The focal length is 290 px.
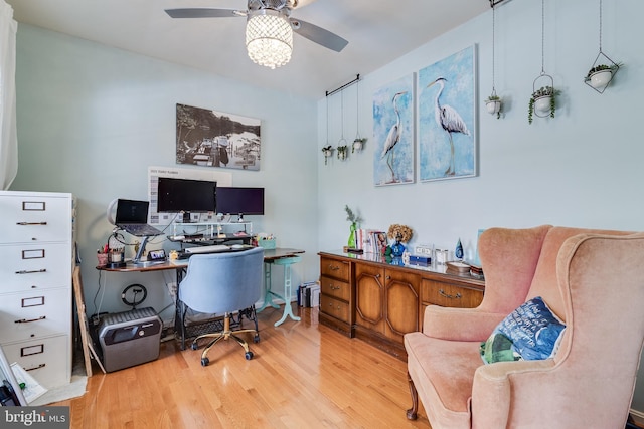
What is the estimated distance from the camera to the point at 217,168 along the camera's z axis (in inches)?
134

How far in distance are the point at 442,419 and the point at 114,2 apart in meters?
3.32

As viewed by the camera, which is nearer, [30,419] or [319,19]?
[30,419]

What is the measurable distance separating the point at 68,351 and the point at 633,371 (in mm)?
3116

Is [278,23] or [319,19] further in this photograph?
[319,19]

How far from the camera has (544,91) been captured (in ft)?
6.41

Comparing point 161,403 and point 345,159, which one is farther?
point 345,159

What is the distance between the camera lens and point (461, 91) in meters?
2.47

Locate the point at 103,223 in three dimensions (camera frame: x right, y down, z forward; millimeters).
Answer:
(-2071, 86, 2777)

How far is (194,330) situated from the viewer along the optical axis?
2936 mm

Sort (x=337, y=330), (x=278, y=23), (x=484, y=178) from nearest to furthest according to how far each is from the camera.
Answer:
(x=278, y=23)
(x=484, y=178)
(x=337, y=330)

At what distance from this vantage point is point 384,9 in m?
2.28

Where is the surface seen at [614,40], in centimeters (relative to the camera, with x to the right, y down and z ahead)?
(172, -102, 173)

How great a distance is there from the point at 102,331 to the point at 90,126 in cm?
184

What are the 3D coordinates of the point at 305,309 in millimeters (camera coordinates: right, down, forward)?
(-209, 1203, 3693)

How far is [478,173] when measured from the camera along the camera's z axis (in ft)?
7.86

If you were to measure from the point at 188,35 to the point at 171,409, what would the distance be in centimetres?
293

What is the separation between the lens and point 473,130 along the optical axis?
240cm

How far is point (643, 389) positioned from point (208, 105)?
13.6 feet

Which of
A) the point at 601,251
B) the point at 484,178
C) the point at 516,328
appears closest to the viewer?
the point at 601,251

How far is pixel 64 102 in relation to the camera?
261 centimetres

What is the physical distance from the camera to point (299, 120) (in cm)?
406

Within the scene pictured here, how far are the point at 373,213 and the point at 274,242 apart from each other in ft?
4.10
